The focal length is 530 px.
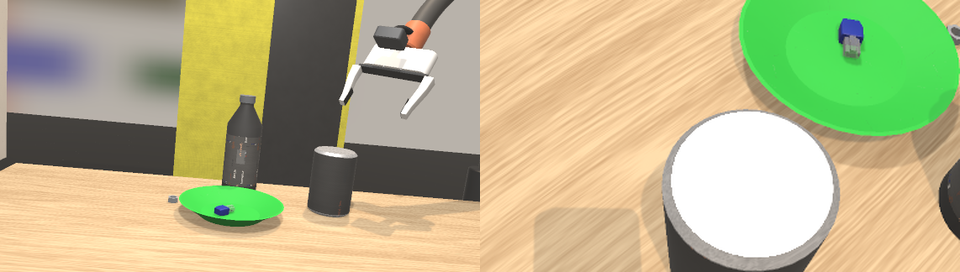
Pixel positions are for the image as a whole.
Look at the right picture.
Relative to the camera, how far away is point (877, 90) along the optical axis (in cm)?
37.7

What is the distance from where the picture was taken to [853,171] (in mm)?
344

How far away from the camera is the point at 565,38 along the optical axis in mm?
392

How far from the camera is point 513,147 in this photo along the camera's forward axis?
34.0 cm

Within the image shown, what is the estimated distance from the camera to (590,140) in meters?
0.346
